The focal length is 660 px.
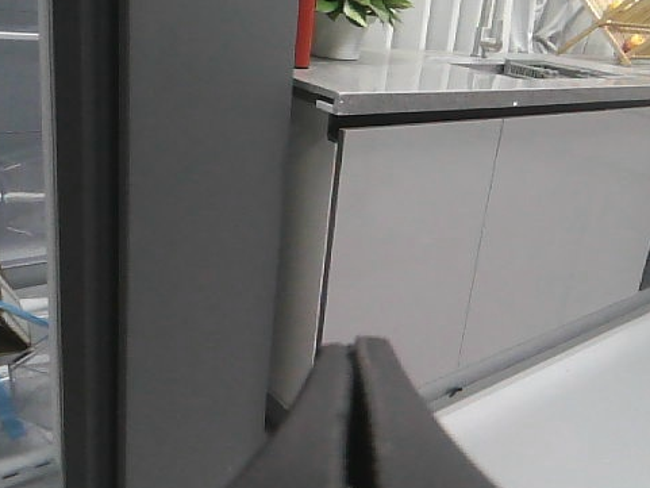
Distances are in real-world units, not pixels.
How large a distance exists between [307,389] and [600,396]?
1906mm

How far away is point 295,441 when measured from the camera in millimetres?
83

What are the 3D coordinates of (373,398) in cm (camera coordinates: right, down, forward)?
(0.7, 2.1, 9.2)

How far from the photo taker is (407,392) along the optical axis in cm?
9.5

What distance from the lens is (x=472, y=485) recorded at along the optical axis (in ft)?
0.240

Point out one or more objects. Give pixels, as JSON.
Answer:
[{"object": "dish rack", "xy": [634, 14]}, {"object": "counter", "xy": [526, 87]}]

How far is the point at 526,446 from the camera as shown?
1.608 metres

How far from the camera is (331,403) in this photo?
91 mm

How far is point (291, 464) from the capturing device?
0.078 m

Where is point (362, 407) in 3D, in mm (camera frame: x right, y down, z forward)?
(5, 22, 92)

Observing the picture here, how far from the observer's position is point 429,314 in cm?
122.6

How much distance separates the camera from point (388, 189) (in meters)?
1.053
